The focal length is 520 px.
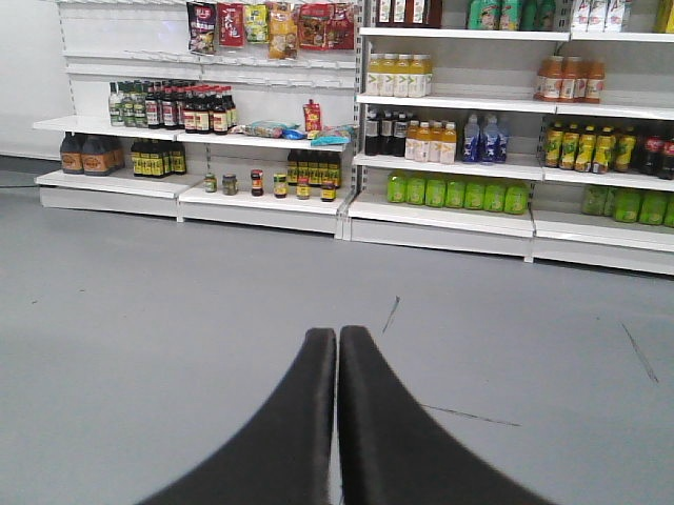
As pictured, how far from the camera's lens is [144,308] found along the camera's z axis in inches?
76.68

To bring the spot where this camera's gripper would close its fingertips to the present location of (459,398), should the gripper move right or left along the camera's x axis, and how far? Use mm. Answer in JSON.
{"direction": "right", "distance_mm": 361}

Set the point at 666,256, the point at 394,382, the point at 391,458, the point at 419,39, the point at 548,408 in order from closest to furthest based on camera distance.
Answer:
the point at 391,458, the point at 394,382, the point at 548,408, the point at 666,256, the point at 419,39

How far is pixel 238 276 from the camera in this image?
2.21 metres

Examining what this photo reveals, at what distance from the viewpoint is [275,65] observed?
275.5 cm

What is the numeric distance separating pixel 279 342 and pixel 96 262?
1054 millimetres

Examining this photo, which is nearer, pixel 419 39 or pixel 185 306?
pixel 185 306

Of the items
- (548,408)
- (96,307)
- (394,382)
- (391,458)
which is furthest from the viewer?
(96,307)

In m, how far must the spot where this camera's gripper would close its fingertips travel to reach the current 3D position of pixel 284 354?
1.63

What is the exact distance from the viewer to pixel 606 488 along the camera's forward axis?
1.23m

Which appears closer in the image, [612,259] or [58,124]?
[612,259]

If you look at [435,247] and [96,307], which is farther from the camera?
[435,247]

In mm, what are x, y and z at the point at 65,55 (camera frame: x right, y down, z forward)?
(-1550, -1050, 3023)

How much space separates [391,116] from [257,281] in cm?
103.4

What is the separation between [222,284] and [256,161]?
1.03 metres

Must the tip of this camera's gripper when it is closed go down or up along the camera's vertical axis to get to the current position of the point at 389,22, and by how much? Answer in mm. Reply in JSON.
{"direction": "up", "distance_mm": 976}

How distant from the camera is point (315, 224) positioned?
262.2 centimetres

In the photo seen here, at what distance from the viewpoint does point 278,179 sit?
2.70 m

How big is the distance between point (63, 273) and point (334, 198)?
1.29 metres

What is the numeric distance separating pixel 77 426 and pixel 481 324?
1328mm

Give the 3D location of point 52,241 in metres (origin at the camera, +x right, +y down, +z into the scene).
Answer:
(-1.360, 0.021, 2.524)

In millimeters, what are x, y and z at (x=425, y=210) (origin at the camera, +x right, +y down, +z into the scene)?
(451, -129, 2585)

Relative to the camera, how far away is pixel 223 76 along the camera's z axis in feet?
9.37

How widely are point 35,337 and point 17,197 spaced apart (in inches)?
67.99

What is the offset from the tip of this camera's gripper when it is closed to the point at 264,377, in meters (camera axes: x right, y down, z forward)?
(-0.214, 0.398, 1.467)

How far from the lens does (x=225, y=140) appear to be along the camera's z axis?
2628mm

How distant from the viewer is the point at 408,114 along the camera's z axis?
2533mm
